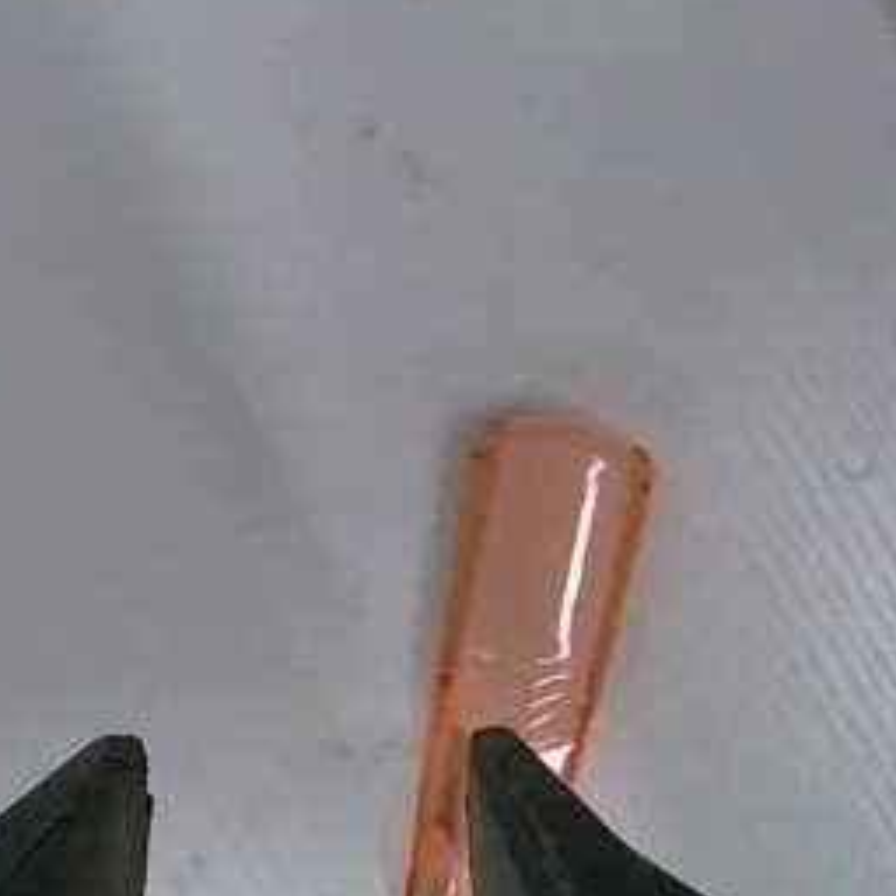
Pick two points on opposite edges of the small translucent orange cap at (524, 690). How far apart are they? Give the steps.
Physical span ≈ 2.5 cm
Opposite edges: (435, 668), (598, 709)
Span in pixels = √((598 - 435)² + (709 - 668)²) = 168 px
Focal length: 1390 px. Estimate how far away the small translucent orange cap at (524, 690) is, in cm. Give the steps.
Distance = focal length × physical span / span in pixels = 1390 × 2.5 / 168 = 20.7 cm
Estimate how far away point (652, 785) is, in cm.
21.5
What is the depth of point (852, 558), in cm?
20.7
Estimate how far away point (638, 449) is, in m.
0.20
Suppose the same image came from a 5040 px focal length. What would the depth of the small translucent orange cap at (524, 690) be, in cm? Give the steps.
Distance = focal length × physical span / span in pixels = 5040 × 2.5 / 168 = 75.0 cm
